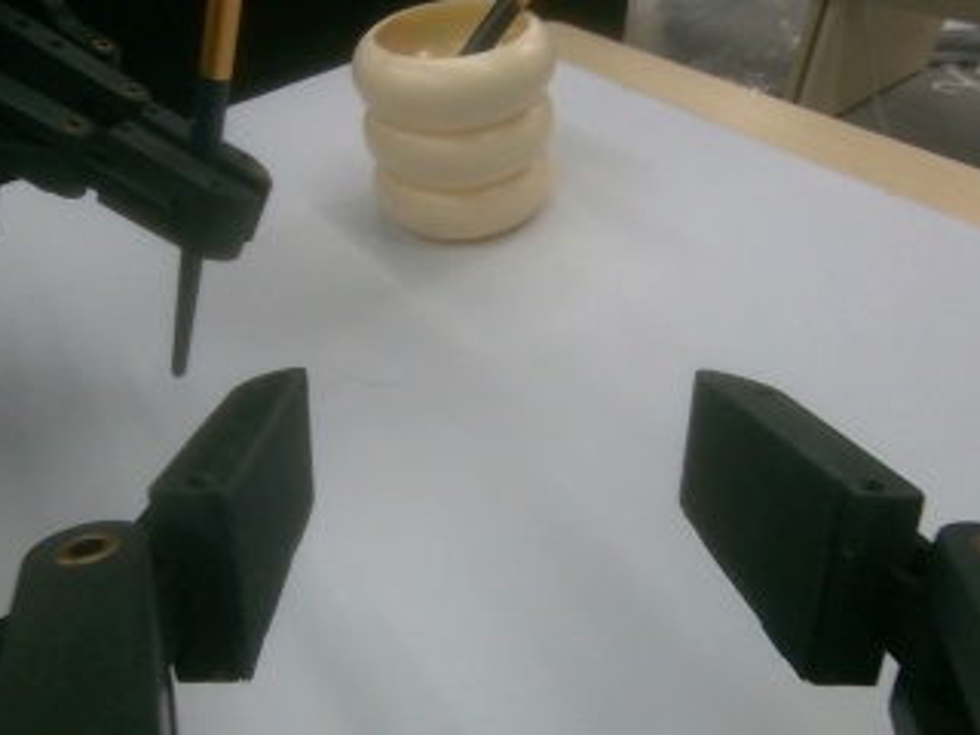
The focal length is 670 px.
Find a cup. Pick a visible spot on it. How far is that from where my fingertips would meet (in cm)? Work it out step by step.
Where the fingertips would meet: pixel (489, 406), depth ≈ 11.2 cm
Cup: pixel (457, 108), depth ≈ 31.3 cm
Ahead = object depth - fingertip depth = 31.3 - 11.2 = 20.1 cm
Right of the fingertips ≈ 0.1 cm
Down from the fingertips ≈ -12.8 cm
Total distance = sqrt(ahead^2 + right^2 + down^2) = sqrt(20.1^2 + 0.1^2 + (-12.8)^2) = 23.8 cm
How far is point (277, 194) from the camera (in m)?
0.426
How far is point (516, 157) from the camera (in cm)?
34.1
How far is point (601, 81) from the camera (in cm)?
49.9
